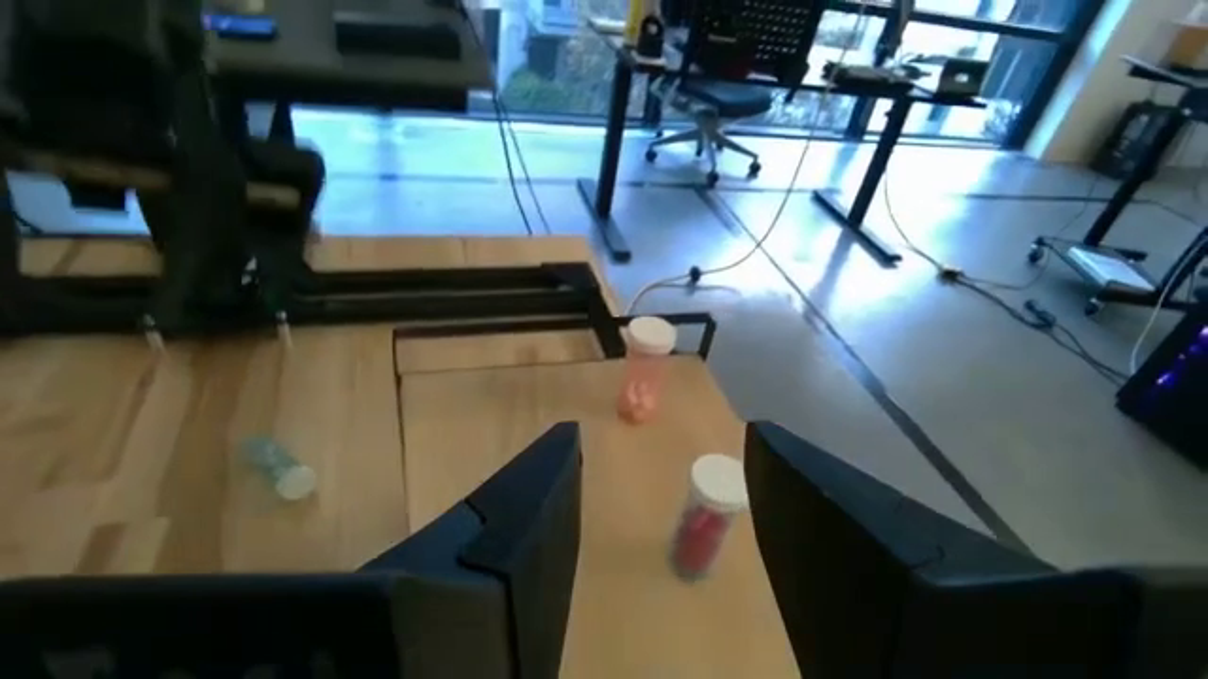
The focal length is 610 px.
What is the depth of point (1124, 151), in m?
4.281
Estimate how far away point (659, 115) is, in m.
3.487
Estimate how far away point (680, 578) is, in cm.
28.4
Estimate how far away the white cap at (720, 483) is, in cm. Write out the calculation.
Real size ≈ 2.4 cm
Edges: (720, 455), (720, 510)
Size in the image = 510 - 455 = 55 px
Depth = focal length · real size / size in the image = 610 · 2.4 / 55 = 26.6 cm
